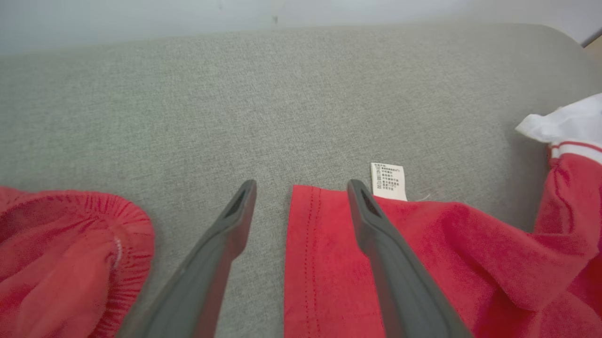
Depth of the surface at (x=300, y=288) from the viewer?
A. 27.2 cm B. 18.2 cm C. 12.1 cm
C.
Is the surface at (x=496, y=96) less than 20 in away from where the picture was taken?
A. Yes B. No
A.
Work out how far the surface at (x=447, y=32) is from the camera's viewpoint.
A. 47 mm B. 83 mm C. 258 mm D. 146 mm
C.
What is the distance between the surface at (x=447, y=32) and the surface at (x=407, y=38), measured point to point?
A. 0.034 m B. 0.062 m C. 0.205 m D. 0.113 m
B.
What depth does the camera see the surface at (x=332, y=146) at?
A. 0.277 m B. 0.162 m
B.
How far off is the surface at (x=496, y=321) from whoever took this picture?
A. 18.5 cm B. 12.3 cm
B.
